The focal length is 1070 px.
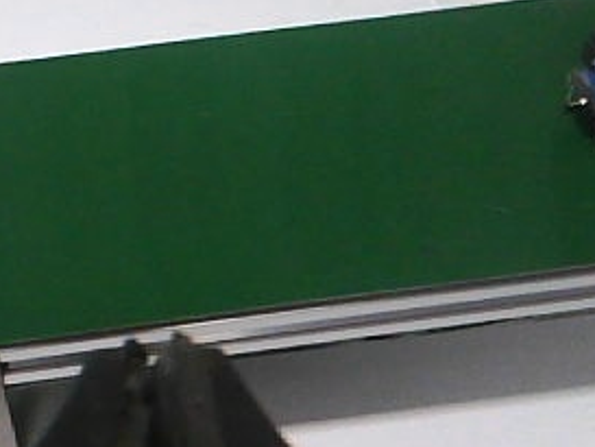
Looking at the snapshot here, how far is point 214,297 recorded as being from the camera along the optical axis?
359 millimetres

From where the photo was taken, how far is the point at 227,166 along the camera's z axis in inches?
15.83

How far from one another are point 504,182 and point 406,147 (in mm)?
38

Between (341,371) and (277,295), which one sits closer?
(277,295)

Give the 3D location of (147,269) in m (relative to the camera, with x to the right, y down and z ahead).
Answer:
(-0.052, 0.016, 0.366)

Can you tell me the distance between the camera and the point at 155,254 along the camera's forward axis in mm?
371

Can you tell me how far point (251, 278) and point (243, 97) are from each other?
0.313ft

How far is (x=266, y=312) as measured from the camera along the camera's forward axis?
35.9cm

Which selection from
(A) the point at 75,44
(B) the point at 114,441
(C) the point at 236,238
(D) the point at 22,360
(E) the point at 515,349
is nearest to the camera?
(B) the point at 114,441

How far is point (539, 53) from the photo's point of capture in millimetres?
457

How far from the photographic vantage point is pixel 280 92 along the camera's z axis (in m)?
0.43

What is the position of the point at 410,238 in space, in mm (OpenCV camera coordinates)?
(39, 5, 382)

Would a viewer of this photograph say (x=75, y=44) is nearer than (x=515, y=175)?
No

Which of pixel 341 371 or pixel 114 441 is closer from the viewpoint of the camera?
pixel 114 441

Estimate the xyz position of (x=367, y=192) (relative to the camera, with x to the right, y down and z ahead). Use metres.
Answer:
(0.025, -0.011, 0.397)

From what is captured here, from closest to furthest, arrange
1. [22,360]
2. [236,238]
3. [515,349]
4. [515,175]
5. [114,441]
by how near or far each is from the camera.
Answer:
[114,441]
[22,360]
[236,238]
[515,175]
[515,349]

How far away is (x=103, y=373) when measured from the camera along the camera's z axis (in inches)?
4.37

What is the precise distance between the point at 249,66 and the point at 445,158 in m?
0.09

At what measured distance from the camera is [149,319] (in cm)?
35.2

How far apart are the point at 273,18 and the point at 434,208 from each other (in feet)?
0.73

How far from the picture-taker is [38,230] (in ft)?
1.23

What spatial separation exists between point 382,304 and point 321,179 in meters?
0.06

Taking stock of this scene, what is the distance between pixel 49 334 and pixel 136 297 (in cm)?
3.2
